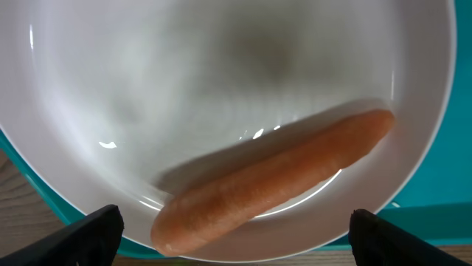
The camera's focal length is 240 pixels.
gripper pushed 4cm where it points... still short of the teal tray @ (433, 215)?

Nope

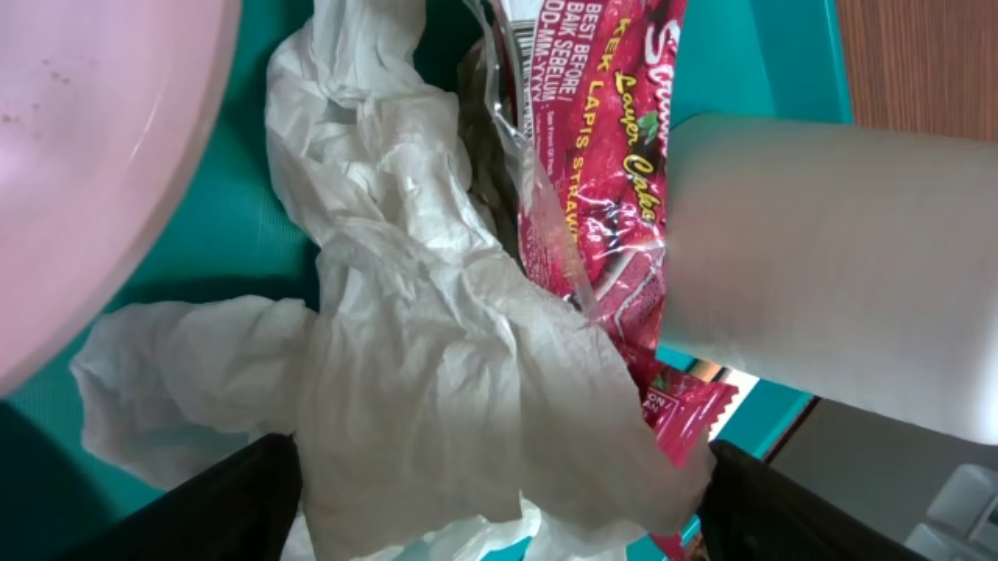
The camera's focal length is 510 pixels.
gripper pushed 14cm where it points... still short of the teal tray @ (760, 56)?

Nope

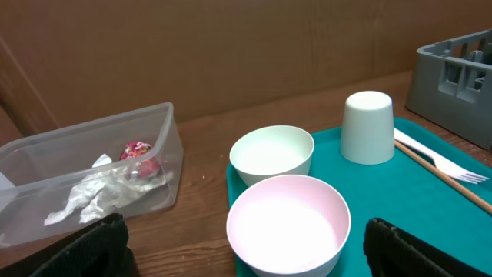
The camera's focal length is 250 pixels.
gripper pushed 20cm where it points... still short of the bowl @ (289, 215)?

Nope

